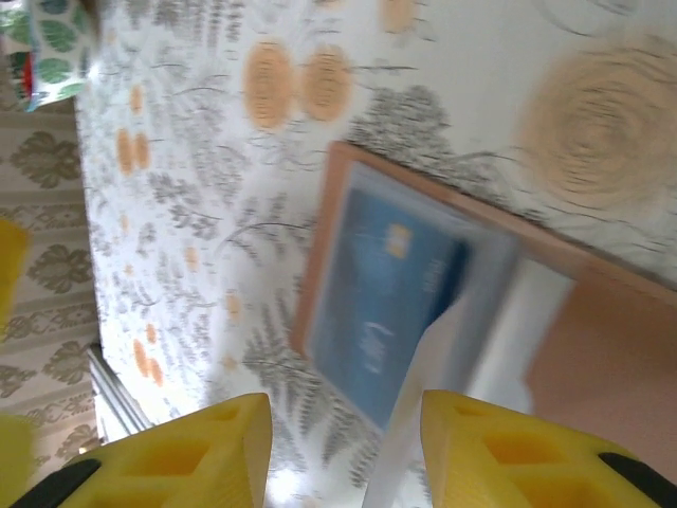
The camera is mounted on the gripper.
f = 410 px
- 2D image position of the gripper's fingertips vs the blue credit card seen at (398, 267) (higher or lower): lower
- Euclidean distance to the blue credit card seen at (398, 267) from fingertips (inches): 2.4
